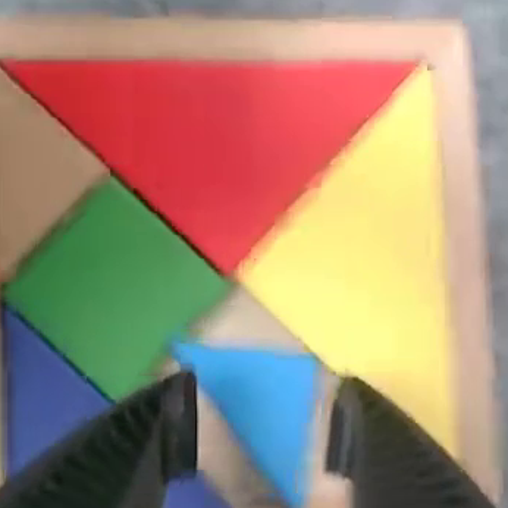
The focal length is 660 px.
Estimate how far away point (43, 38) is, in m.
0.136
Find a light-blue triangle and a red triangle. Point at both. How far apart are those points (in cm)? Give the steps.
Light-blue triangle: at (262, 391), depth ≈ 14.9 cm
Red triangle: at (219, 141), depth ≈ 14.3 cm
Difference in the image plane ≈ 5.6 cm
Depth difference = 14.9 - 14.3 = 0.6 cm
Total distance = √(difference in the image plane² + depth difference²) = √(5.6² + 0.6²) = 5.6 cm
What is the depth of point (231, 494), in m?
0.152
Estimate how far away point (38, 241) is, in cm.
13.9
